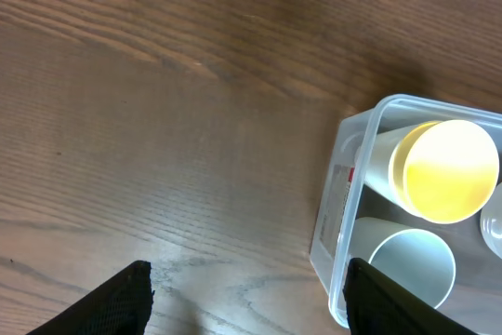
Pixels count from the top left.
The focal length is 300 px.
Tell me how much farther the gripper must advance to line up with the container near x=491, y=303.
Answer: Roughly 0.178 meters ahead of the tips.
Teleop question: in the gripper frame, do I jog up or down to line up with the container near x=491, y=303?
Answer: It's down.
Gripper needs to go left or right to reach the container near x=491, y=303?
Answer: That's right.
